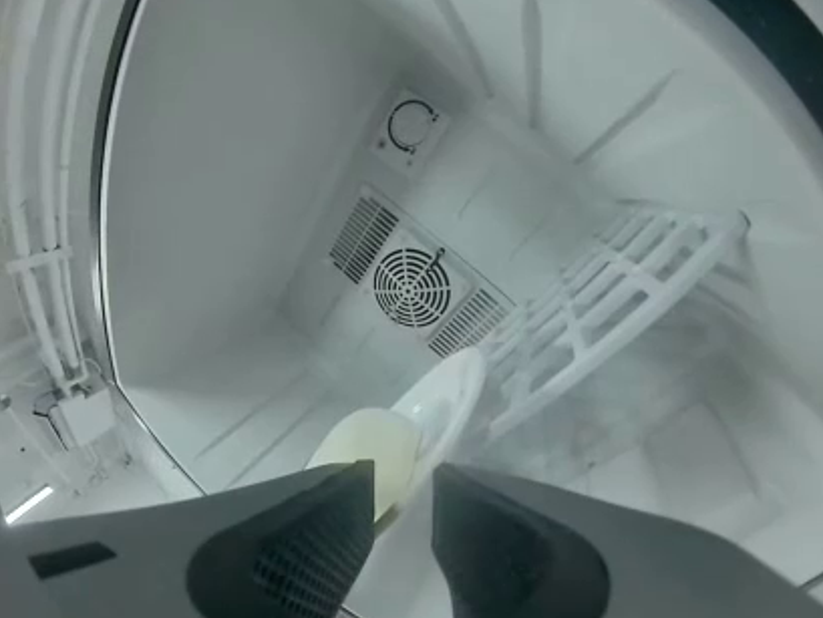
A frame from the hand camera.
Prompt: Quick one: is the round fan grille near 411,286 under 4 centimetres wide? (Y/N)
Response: N

